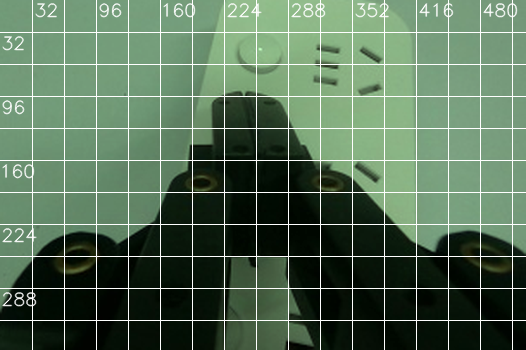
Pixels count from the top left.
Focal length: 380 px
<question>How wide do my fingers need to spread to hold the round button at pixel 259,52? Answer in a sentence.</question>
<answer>A gripper closing on the round button at pixel 259,52 needs an opening of about 1.5 cm.</answer>
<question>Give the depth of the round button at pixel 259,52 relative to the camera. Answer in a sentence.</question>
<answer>In camera coordinates, the round button at pixel 259,52 has a depth of 12.6 cm.</answer>
